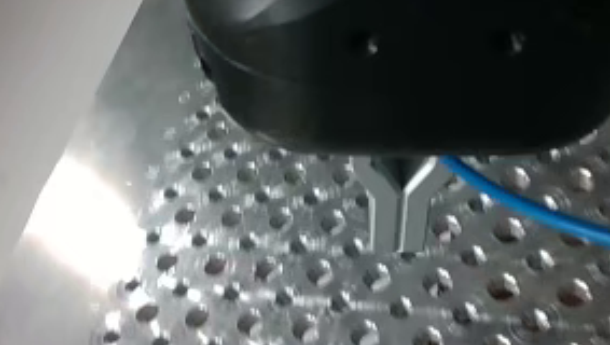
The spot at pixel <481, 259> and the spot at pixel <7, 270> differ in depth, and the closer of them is the spot at pixel <481, 259>.
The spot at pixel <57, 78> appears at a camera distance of 32.9 centimeters.
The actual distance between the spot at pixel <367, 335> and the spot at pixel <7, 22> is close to 28.3 centimeters.
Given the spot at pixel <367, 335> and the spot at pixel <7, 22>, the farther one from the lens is the spot at pixel <7, 22>.
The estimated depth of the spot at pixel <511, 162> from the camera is 21.9 centimeters.
